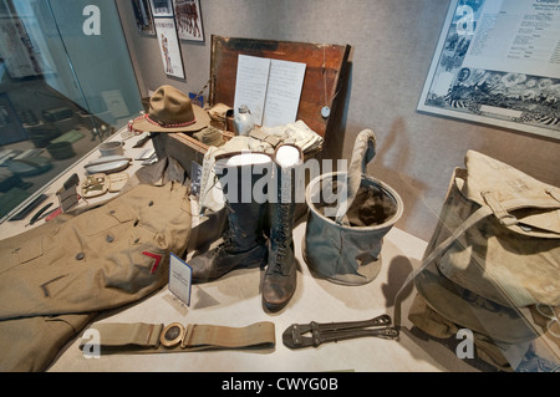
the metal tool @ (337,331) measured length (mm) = 276
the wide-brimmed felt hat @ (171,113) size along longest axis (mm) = 296
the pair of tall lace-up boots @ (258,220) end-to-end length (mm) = 415
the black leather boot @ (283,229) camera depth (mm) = 763
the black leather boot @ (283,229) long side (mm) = 438
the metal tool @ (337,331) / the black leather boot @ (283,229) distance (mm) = 284
